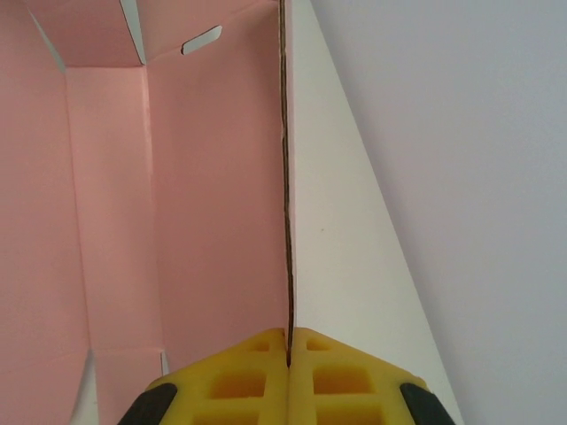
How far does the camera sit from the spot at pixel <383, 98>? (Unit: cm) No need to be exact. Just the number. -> 54
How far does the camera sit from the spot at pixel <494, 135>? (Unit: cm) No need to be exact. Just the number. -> 44
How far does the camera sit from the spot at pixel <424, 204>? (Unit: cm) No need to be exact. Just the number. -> 52
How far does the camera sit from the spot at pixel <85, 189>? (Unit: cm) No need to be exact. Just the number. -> 15
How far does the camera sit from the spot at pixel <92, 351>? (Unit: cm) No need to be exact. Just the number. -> 15
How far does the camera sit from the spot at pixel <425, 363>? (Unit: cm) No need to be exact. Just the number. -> 45
